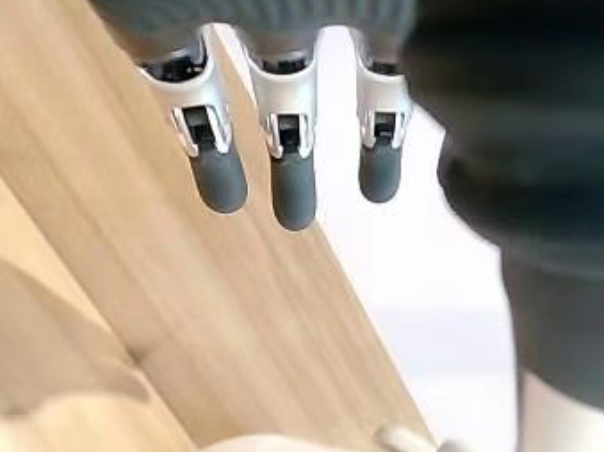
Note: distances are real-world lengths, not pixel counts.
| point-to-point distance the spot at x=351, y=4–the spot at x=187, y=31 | 0.025 m |
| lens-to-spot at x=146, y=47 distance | 0.086 m |
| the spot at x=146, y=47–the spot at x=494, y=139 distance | 0.055 m |
